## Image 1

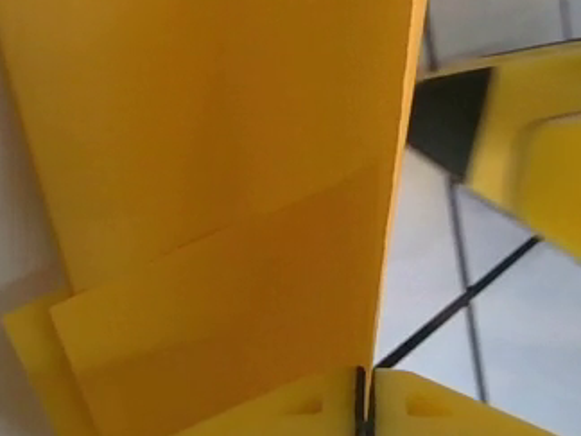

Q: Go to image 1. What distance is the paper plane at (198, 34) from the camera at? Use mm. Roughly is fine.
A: 112
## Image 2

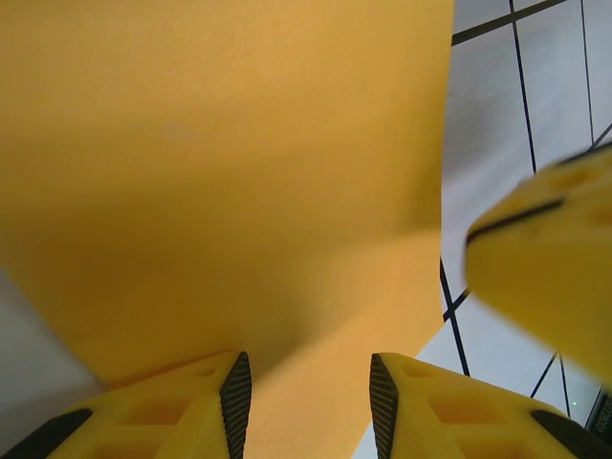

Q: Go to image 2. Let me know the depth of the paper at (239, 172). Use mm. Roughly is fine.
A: 88
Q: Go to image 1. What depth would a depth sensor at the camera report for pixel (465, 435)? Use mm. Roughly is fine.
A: 73
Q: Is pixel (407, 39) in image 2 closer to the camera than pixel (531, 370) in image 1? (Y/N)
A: Y
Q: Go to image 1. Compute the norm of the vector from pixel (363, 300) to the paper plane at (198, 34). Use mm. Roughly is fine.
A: 49
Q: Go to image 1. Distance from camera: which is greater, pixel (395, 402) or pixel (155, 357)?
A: pixel (155, 357)
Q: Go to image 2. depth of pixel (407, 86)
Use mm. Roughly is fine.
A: 131
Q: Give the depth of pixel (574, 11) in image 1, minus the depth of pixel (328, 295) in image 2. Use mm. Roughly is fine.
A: 149
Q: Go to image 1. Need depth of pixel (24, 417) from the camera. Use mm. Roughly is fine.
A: 110
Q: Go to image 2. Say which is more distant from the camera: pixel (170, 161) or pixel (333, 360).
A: pixel (333, 360)
